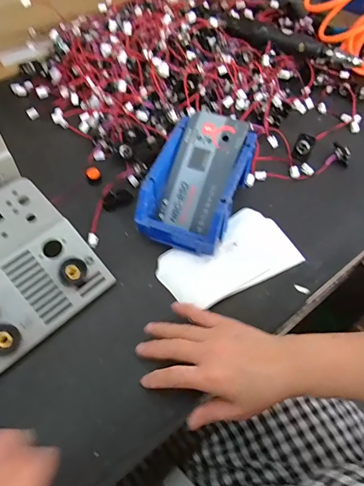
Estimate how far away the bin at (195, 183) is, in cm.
46.3
